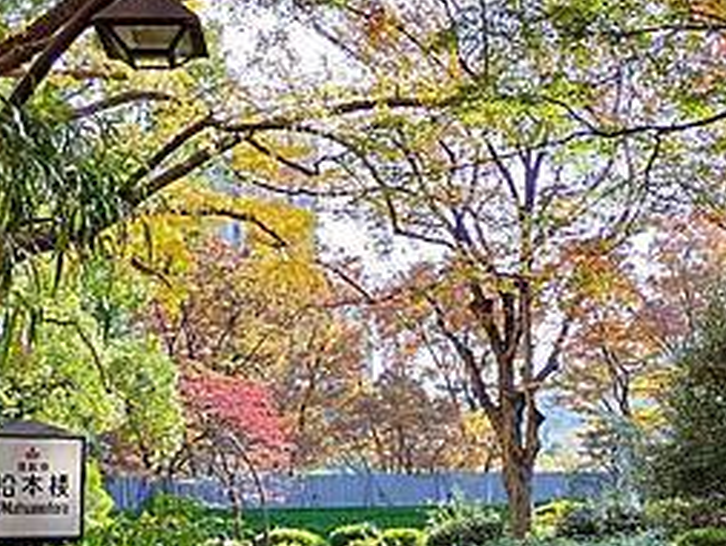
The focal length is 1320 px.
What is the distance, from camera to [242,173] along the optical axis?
1165cm

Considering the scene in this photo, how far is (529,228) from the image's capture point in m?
13.9

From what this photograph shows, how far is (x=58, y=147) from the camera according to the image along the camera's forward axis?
159 inches

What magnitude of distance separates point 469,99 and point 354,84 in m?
2.49

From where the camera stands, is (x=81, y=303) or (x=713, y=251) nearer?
(x=81, y=303)

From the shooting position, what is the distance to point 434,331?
72.6 feet

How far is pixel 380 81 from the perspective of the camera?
10602 mm

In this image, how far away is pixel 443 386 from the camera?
1047 inches

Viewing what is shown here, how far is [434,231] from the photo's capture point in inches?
576

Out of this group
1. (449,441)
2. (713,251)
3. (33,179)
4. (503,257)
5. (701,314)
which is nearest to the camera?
(33,179)

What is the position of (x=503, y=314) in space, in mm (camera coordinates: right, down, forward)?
(1698, 507, 15912)

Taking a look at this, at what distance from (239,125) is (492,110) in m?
2.49

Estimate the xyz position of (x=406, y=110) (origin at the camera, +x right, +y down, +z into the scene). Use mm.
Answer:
(331, -1239, 10217)

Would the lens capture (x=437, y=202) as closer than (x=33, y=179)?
No

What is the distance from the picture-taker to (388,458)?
29236 millimetres

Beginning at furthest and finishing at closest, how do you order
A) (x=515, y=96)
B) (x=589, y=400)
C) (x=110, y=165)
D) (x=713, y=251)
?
(x=589, y=400)
(x=713, y=251)
(x=515, y=96)
(x=110, y=165)

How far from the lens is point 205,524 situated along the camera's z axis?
1045cm

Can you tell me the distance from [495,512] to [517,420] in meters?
2.33

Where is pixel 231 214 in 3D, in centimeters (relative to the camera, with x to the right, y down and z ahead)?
(-119, -52, 1190)

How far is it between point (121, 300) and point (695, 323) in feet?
16.8

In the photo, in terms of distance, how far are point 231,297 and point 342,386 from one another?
4033 mm

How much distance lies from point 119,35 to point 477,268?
8271 mm

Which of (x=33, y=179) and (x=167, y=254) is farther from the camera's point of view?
(x=167, y=254)
